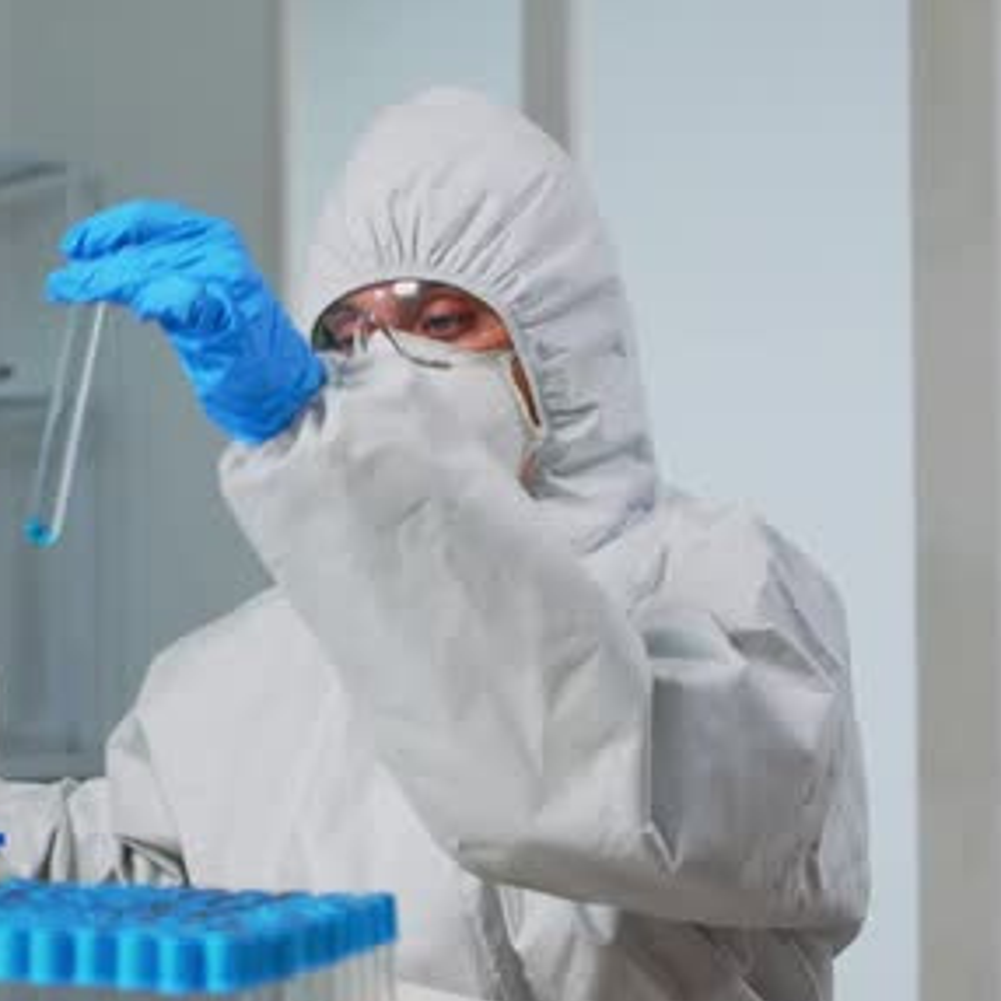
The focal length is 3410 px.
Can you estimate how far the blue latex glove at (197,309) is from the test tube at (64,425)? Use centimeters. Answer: around 10.1cm
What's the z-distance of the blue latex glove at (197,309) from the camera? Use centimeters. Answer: around 188.9cm
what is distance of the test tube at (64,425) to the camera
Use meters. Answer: around 1.914m
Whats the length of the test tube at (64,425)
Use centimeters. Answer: around 13.3cm
